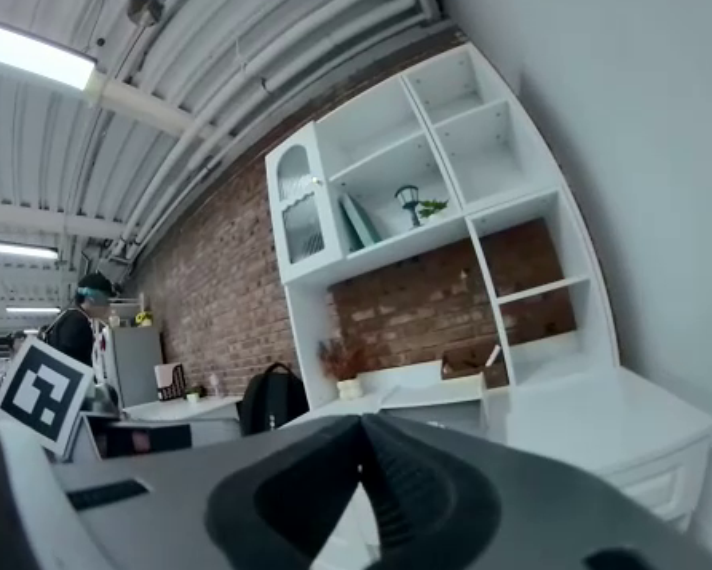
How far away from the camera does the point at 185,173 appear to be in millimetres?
1628

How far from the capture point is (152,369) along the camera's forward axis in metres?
1.936

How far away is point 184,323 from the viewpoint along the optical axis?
1.953m

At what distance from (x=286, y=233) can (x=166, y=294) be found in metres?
2.157

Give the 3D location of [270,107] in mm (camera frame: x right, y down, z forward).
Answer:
(-566, -1166, 1343)

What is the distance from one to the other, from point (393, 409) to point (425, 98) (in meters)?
1.155

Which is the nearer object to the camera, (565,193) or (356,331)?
(565,193)

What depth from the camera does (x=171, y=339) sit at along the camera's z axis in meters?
2.099

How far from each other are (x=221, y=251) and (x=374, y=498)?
193.5 cm

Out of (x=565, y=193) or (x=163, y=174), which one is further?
(x=163, y=174)

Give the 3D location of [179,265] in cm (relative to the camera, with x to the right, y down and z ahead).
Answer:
(-171.5, -19.1, 205.8)

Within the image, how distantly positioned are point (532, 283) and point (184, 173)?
2383 mm

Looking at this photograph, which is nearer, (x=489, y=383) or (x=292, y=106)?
(x=489, y=383)

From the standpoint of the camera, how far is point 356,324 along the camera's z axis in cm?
111.8

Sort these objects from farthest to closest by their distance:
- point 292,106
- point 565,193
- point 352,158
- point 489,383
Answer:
point 292,106 > point 352,158 > point 489,383 > point 565,193

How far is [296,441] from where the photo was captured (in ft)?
0.238

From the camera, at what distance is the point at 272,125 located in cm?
152.7

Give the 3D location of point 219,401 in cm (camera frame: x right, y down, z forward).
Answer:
(-93.6, 79.1, 143.2)

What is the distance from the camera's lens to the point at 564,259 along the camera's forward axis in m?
0.610

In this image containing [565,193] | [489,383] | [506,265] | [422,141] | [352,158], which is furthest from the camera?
[352,158]

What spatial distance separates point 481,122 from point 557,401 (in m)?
0.842

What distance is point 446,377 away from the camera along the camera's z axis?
68.4cm

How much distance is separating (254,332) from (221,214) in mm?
997
